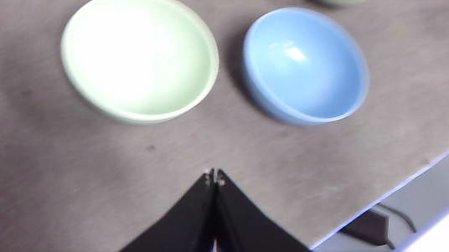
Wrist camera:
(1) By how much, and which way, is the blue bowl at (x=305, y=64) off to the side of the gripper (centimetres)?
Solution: Right: 10.8 centimetres
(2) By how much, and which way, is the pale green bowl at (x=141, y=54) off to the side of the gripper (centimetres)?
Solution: Left: 7.6 centimetres
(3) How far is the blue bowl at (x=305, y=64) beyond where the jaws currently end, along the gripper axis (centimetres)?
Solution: 32.5 centimetres
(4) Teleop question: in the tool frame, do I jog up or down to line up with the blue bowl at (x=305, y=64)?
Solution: Down
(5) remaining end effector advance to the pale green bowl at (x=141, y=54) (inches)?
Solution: 10.8 inches
